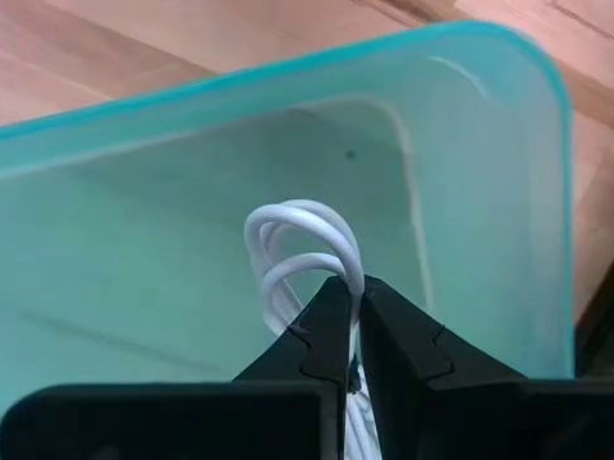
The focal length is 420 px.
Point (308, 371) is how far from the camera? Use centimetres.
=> 6 cm.
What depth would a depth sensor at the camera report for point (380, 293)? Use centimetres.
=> 9 cm.
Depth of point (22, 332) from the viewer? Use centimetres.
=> 14 cm.
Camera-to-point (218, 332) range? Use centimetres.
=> 15 cm.
